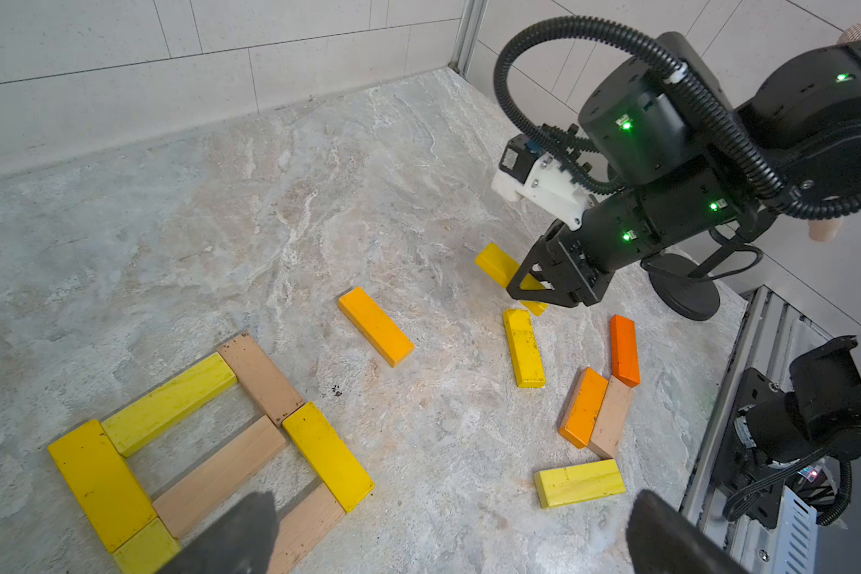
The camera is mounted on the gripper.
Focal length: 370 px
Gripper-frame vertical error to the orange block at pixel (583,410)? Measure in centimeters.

Down by 20.0 cm.

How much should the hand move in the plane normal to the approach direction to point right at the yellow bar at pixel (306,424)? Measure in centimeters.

Left by 12.3 cm / down by 15.0 cm.

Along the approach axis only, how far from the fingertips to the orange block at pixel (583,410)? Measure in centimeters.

23.9 cm.

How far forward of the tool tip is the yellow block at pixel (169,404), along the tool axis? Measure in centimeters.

16.6 cm.

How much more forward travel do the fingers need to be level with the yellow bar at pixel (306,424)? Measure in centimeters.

17.3 cm.

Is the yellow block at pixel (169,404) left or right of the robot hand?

Left.

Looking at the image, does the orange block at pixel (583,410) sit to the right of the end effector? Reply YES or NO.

YES.

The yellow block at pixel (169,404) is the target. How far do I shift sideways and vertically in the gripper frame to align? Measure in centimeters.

Left by 22.6 cm / down by 12.3 cm.

